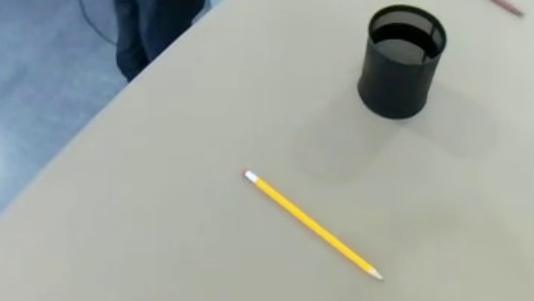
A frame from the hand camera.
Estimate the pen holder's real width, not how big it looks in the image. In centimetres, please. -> I'd put it at 7.2 centimetres.
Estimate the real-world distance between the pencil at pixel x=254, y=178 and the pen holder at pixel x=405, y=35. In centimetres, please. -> Straight line: 23.2 centimetres.
